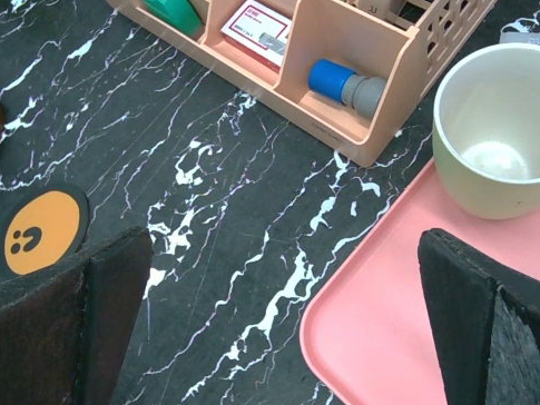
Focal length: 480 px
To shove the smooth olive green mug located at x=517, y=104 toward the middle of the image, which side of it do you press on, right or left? Right
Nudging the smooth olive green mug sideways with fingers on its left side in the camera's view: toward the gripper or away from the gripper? Away from the gripper
